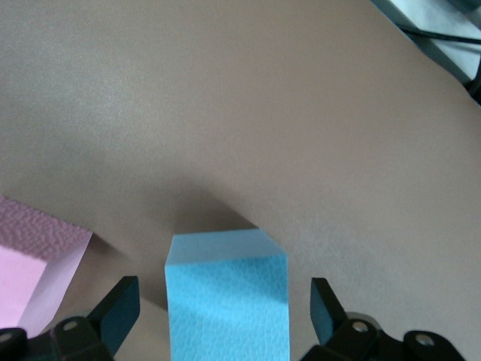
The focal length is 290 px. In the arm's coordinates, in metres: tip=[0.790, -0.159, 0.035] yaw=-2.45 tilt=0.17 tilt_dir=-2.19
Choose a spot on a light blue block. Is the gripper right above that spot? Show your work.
Light blue block: at (226, 277)
Where the gripper would land: (224, 293)
Offset right in the picture ≈ -0.001 m
Offset up in the picture ≈ 0.018 m
Picture right, in the arm's axes = (cos(yaw), sin(yaw)) = (cos(-2.45), sin(-2.45)) = (-0.770, -0.638)
Picture up, in the arm's axes = (-sin(yaw), cos(yaw)) = (0.638, -0.770)
Move = offset right × picture right + offset up × picture up = -0.001 × (-0.770, -0.638) + 0.018 × (0.638, -0.770) = (0.012, -0.013) m
New position = tip + move = (0.790, -0.159) + (0.012, -0.013) = (0.802, -0.172) m
Distance to move = √(0.012² + (-0.013)²) = 0.018 m
Lined up (within 0.02 m)? 0.018 < 0.02, so yes
